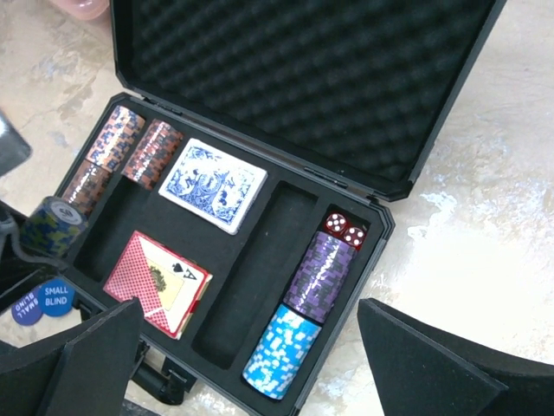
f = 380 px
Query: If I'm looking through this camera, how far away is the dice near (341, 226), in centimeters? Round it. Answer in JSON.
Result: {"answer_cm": 34}
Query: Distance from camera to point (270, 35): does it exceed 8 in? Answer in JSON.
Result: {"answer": true}
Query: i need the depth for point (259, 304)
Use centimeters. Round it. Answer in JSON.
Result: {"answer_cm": 35}
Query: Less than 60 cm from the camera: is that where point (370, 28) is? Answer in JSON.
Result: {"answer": true}
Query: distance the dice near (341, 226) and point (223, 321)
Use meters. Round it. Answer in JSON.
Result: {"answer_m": 0.14}
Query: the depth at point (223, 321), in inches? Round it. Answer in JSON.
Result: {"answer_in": 14}
